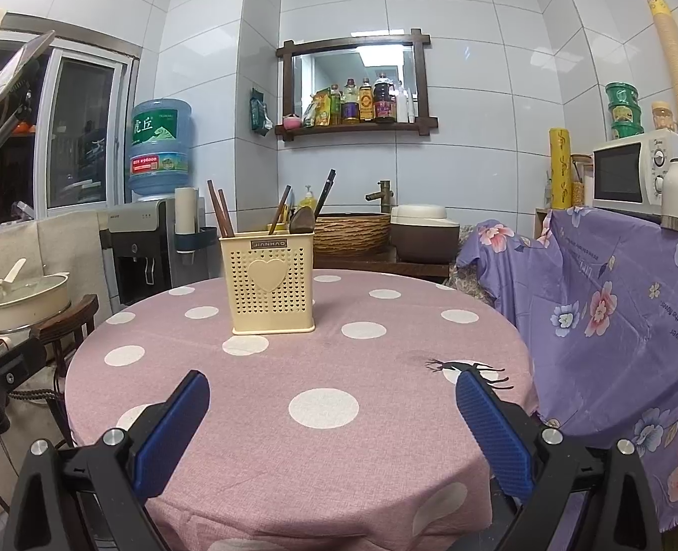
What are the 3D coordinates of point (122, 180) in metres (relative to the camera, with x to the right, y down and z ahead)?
(-0.949, -0.430, 1.067)

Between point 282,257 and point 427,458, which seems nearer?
point 427,458

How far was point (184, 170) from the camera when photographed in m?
1.058

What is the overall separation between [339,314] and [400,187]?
0.994 meters

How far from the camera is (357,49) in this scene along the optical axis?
1239mm

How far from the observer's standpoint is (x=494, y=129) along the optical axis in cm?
119.6

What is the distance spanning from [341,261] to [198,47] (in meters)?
1.192

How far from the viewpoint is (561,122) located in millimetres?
1086

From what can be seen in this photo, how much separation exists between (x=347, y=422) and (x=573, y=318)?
91.4cm

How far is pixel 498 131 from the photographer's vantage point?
1.193 meters

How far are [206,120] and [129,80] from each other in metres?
0.489

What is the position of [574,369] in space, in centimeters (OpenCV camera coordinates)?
(66.2, 25.8, 64.7)

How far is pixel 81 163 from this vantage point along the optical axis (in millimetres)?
872

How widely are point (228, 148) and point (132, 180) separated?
0.407 meters

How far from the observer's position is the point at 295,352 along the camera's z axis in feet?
1.343

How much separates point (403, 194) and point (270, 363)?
117.5 cm

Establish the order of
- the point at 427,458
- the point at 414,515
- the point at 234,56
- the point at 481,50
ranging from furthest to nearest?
the point at 481,50
the point at 234,56
the point at 427,458
the point at 414,515

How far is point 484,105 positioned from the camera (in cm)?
117.5

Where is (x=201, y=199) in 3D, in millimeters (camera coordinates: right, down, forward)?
(-567, -318, 1160)

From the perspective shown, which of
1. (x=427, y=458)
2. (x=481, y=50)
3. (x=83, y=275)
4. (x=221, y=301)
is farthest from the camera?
(x=481, y=50)

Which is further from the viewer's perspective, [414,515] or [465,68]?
[465,68]

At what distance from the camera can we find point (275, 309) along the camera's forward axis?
0.464 metres

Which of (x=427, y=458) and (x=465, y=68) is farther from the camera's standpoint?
(x=465, y=68)
